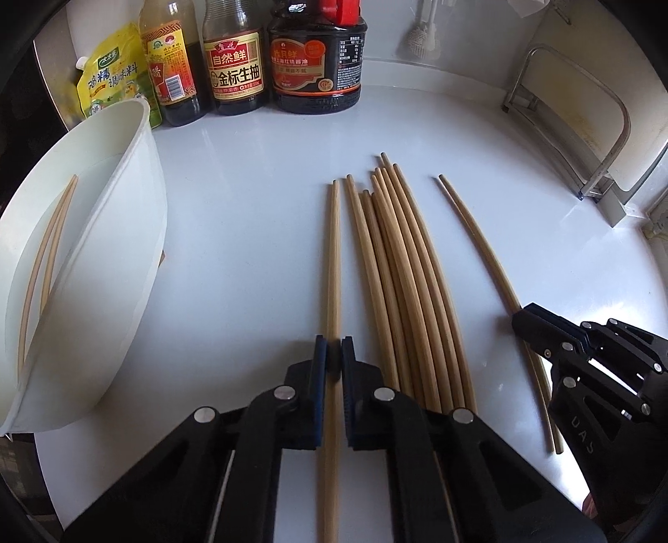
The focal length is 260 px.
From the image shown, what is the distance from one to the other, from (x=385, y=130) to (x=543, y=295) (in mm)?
208

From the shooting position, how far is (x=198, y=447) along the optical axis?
0.050 metres

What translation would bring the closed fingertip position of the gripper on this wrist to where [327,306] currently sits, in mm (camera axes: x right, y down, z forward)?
(-3, -20, 9)

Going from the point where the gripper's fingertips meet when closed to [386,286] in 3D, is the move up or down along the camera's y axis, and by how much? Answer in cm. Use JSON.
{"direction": "up", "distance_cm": 3.1}

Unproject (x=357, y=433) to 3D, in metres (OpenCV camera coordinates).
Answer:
(0.007, 0.044, 0.064)

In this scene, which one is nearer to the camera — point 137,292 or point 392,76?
point 137,292

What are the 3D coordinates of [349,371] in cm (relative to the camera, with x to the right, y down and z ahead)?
(0.6, 3.5, 9.3)

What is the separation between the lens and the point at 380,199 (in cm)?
16.6

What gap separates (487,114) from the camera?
10.99 inches

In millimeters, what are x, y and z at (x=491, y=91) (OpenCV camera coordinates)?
(264, -316, 278)

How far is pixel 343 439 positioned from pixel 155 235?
15.5 centimetres

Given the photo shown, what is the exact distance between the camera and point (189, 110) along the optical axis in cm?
21.4

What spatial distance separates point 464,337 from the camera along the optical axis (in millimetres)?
134

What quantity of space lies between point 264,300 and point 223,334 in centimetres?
3.1

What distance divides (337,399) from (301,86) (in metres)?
0.264

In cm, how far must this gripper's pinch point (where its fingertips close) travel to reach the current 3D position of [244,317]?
5.1

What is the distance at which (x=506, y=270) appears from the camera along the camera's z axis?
0.156 meters

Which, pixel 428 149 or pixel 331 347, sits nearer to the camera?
pixel 331 347

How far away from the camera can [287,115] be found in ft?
0.755

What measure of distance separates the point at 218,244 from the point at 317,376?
0.366 feet

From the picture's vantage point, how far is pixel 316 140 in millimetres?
207

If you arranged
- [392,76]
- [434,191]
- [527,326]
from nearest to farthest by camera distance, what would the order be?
[527,326]
[434,191]
[392,76]

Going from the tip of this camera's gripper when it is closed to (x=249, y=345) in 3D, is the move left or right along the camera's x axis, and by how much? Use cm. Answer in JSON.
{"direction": "left", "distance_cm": 4.4}

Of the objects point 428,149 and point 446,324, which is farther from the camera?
point 428,149

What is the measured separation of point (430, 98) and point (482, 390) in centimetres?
35.8

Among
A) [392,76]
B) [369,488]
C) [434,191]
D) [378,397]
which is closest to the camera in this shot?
[378,397]

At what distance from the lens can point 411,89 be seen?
0.939 ft
